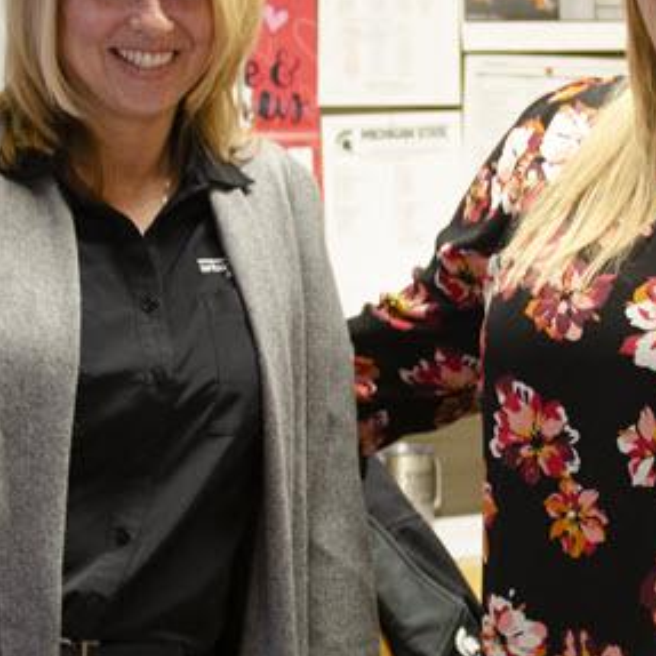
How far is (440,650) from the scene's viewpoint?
2107mm

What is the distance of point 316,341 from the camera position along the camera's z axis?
1.94m

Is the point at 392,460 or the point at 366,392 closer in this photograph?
the point at 366,392

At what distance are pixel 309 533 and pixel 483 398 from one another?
249 millimetres

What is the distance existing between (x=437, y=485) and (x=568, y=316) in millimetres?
1527

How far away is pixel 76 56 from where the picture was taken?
1.85m

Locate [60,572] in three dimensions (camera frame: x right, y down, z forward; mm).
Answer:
(-226, 207, 1754)

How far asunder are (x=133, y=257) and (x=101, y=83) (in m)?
0.15

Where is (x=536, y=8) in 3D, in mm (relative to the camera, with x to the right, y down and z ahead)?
(324, -496, 3244)

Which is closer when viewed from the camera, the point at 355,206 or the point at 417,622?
the point at 417,622

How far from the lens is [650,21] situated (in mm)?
1720

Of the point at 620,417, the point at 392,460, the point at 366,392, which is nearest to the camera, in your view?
the point at 620,417

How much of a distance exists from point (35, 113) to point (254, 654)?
52 cm

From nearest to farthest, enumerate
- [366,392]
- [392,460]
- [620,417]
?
[620,417], [366,392], [392,460]

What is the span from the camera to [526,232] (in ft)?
5.90

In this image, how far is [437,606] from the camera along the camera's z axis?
2.12 metres

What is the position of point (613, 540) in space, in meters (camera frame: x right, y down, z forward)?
(0.23, 0.17, 1.67)

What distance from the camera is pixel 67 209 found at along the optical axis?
1.85 metres

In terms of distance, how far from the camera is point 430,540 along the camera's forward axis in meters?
2.14

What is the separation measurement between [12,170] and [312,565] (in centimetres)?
45

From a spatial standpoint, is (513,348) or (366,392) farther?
(366,392)

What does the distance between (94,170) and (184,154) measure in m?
0.09

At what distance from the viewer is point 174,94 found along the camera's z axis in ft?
6.17
